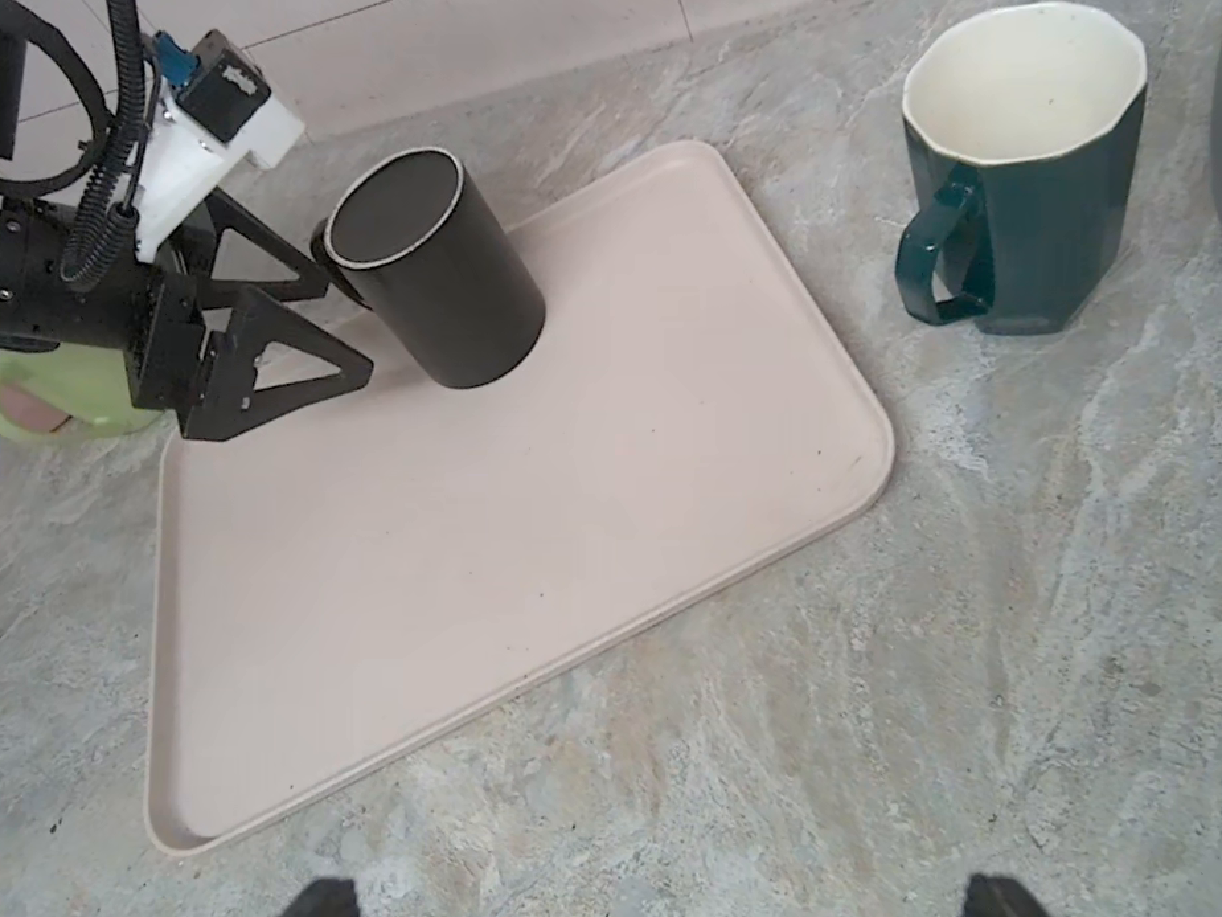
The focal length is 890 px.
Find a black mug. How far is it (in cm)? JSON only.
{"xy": [413, 252], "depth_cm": 43.2}
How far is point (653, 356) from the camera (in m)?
0.470
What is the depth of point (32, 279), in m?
0.367
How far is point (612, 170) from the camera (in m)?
0.569
